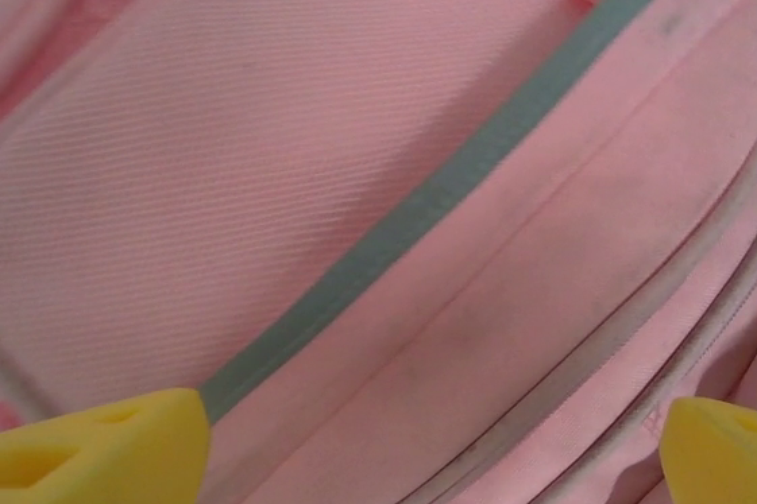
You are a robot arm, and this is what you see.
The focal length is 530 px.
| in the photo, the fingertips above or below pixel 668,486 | above |
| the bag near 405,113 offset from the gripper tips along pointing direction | 6.5 cm |
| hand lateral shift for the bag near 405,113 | left: 0.8 cm |
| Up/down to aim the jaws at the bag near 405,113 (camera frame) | up |
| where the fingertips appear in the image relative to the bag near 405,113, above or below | below |
